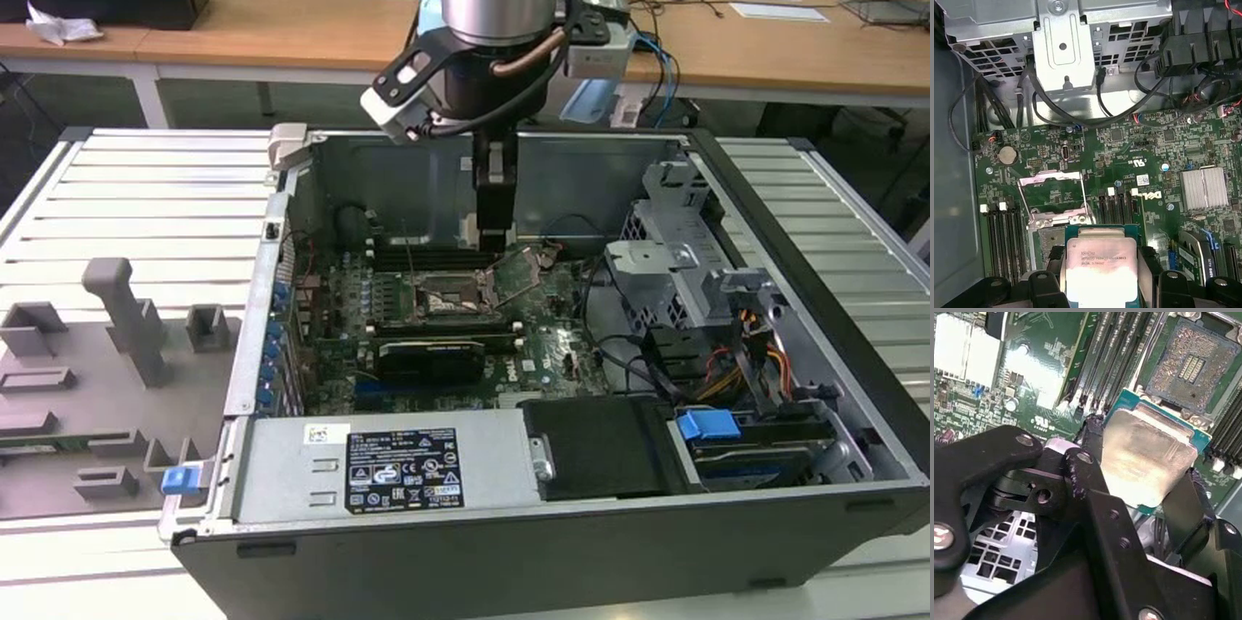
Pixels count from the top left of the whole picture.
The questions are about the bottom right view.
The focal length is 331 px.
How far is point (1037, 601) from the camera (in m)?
0.06
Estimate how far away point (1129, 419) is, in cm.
13.5
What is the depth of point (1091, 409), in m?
0.26
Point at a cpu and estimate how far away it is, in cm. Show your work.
Location: (1148, 461)
Endpoints: (1103, 432), (1181, 476)
Apparent size = sqrt((1181 - 1103)**2 + (476 - 432)**2) = 90 px
Real size ~ 4.1 cm
Depth = focal length * real size / apparent size = 331 * 4.1 / 90 = 15.1 cm
